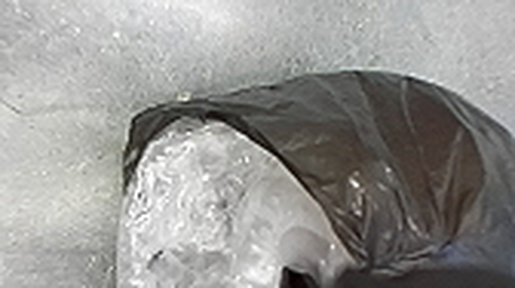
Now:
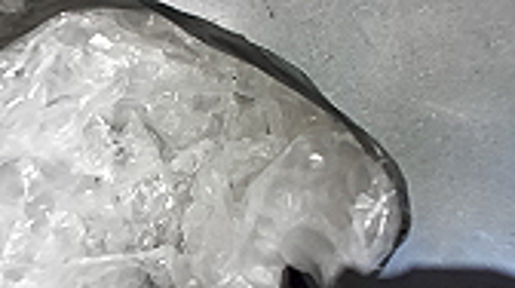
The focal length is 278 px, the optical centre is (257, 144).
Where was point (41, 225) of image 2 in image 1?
out of view
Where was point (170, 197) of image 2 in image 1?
out of view
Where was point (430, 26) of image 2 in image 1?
[503, 18]
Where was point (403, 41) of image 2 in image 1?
[468, 38]
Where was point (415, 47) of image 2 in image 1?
[483, 48]
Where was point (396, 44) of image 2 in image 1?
[461, 42]
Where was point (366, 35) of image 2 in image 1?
[423, 27]
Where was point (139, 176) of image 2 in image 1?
out of view
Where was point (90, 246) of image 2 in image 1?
out of view
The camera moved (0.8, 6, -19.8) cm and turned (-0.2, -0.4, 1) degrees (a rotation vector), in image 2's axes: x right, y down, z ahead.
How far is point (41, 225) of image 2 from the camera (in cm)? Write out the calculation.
Match in image 1: out of view, so can't triangulate
Estimated depth ~ 16.4 cm
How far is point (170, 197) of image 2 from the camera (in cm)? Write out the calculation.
Match in image 1: out of view, so can't triangulate
Estimated depth ~ 19.9 cm
